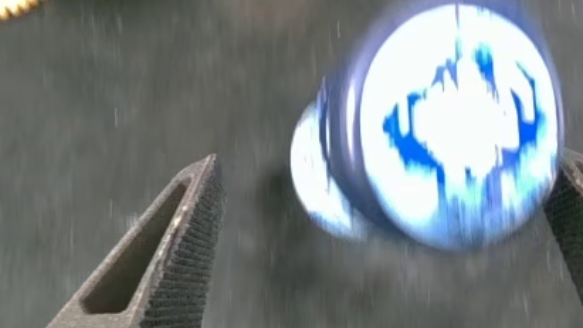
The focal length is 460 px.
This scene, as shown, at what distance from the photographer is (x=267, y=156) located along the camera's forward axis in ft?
0.515

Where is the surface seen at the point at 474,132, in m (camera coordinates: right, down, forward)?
(0.033, -0.006, 0.080)

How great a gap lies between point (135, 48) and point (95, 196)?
0.049m

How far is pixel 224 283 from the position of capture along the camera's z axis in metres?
0.151

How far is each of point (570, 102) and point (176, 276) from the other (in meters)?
0.160

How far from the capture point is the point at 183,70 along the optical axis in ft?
0.517

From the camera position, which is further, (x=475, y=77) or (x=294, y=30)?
(x=294, y=30)

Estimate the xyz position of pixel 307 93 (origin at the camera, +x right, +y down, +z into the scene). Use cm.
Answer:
(0.6, -2.4, 16.0)

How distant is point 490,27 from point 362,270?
98 mm

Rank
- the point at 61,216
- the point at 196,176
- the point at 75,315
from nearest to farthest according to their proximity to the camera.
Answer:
the point at 75,315
the point at 196,176
the point at 61,216

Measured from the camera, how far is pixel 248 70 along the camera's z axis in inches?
6.28

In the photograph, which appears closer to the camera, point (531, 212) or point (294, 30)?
point (531, 212)

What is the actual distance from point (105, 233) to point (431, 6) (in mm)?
120

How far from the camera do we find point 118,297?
8.4 cm

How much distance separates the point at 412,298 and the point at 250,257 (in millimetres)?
58

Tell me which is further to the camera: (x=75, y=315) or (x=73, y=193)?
(x=73, y=193)

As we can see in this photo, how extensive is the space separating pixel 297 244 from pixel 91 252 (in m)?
0.064

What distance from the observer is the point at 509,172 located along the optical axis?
81mm

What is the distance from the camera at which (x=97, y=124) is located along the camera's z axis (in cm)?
15.3

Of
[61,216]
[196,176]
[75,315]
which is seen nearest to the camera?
[75,315]

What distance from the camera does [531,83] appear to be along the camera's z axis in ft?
0.267

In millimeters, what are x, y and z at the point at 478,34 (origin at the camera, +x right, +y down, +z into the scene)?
(34, -23, 79)

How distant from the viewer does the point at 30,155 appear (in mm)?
151
